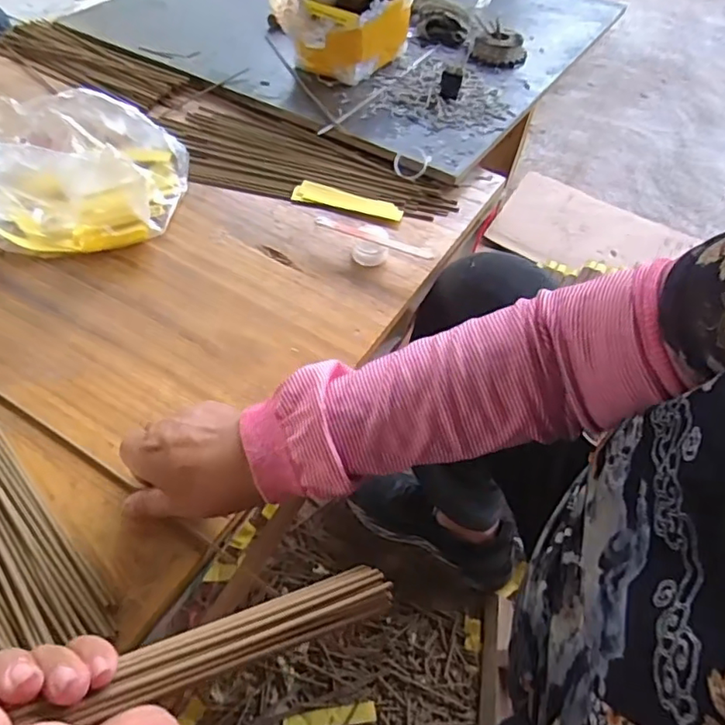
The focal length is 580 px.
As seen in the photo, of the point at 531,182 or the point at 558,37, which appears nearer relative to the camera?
the point at 558,37

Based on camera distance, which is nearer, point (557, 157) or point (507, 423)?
point (507, 423)

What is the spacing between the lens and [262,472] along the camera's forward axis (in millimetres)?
339

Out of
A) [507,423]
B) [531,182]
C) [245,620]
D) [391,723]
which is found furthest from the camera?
[531,182]

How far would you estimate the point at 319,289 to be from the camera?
552 mm

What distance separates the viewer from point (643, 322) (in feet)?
0.972

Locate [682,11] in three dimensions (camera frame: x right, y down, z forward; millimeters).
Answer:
(1172, -1291, 2160)

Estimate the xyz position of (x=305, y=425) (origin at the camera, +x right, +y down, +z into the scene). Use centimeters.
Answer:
(-3.3, 3.6, 33.5)

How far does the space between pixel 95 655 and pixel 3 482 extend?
220mm

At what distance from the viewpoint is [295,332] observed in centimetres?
51.5

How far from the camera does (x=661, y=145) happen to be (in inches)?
61.83

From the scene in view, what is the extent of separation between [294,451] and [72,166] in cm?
33.3

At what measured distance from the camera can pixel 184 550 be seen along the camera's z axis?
1.274 ft

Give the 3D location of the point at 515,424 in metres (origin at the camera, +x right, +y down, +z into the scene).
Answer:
(0.088, 0.035, 0.346)

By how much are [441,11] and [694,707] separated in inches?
35.95

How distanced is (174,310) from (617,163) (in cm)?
133.7

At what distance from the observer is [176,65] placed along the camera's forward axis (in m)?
0.773

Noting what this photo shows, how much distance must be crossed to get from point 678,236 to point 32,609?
4.679 feet

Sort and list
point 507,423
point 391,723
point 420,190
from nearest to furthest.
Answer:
1. point 507,423
2. point 420,190
3. point 391,723

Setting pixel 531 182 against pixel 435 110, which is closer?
pixel 435 110

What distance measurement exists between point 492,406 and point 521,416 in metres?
0.018

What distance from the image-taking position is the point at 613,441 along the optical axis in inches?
12.43

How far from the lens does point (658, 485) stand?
0.268 m
